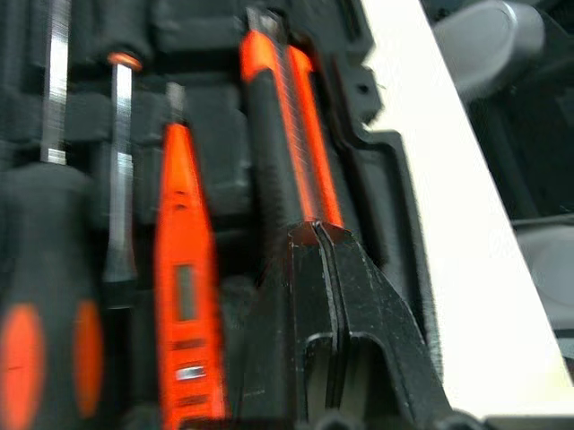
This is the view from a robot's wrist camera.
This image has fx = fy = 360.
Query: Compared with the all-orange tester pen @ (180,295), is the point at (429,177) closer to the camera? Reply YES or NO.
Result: NO
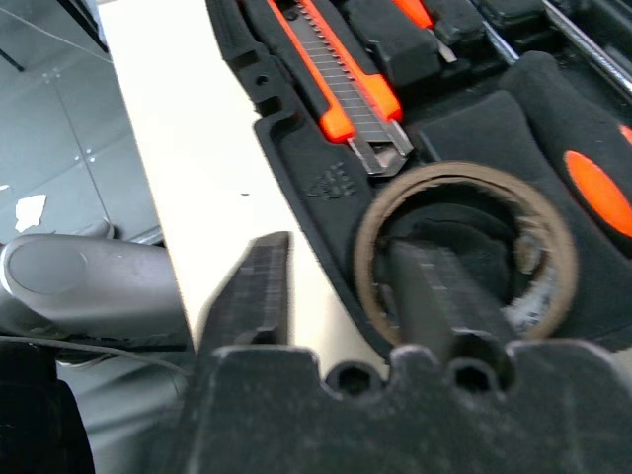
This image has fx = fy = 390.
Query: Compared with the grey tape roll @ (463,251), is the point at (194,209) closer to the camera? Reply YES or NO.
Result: NO
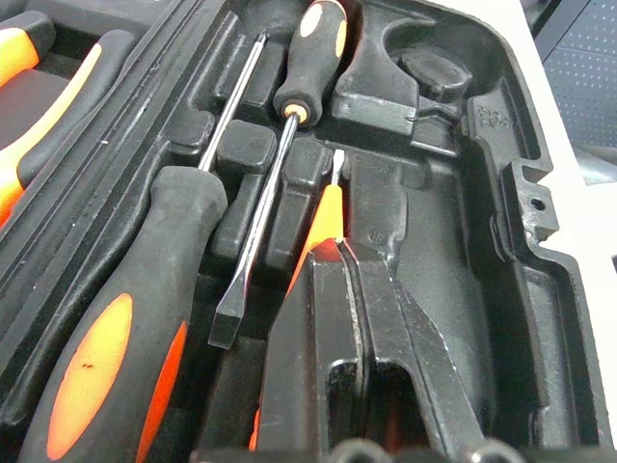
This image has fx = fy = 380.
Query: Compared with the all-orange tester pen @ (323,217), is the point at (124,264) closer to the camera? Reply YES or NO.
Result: YES
